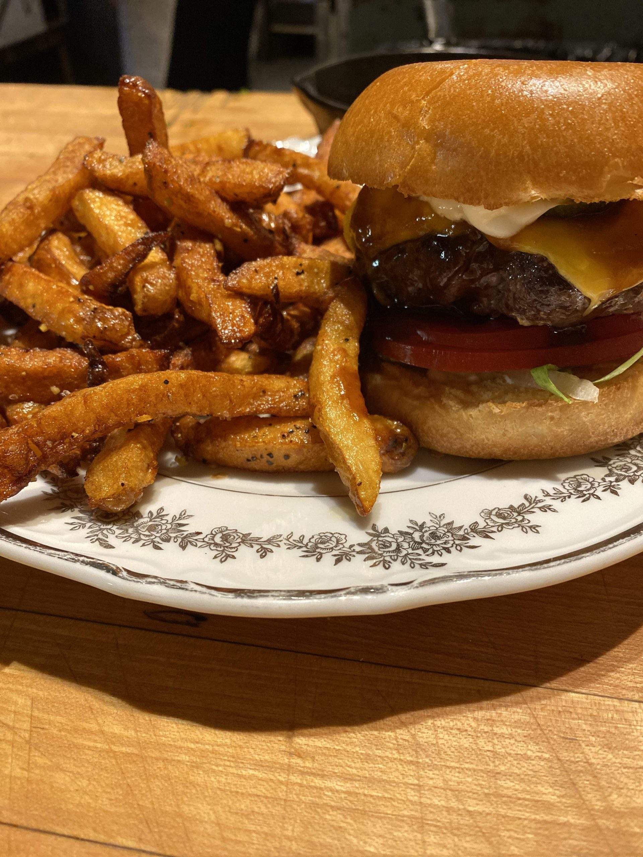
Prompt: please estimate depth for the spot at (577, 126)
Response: 10 inches or so.

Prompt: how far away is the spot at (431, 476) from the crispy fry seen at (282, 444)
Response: approx 2 inches

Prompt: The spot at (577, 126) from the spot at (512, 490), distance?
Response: Just about 4 inches.

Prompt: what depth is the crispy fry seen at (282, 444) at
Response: 11 inches, roughly.

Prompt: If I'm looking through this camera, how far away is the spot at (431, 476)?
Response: 11 inches.

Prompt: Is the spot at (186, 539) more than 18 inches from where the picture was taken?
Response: no

